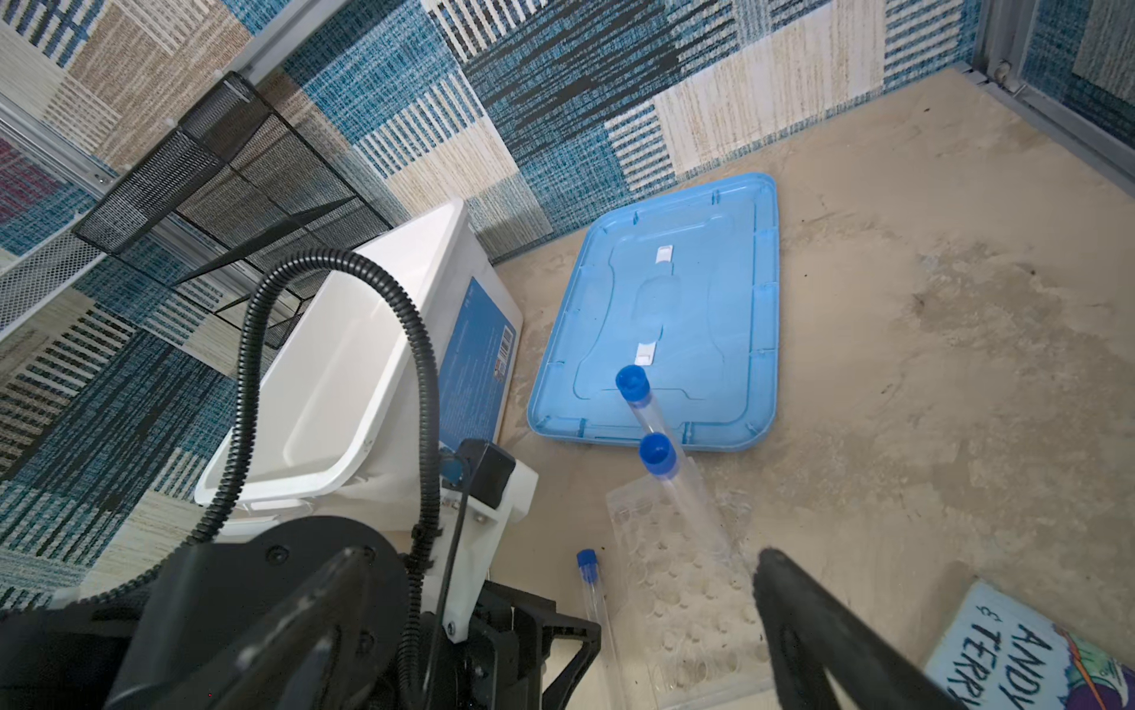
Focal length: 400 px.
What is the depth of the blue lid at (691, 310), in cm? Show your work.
True size ≈ 25.0 cm
Endpoints: (561, 304), (778, 314)
Size in pixels = √((778 - 561)² + (314 - 304)²) = 217 px
Depth = focal length × true size / size in pixels = 400 × 25.0 / 217 = 46.1 cm
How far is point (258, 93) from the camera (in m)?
0.515
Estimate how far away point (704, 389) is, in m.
0.363
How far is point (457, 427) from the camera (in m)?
0.392
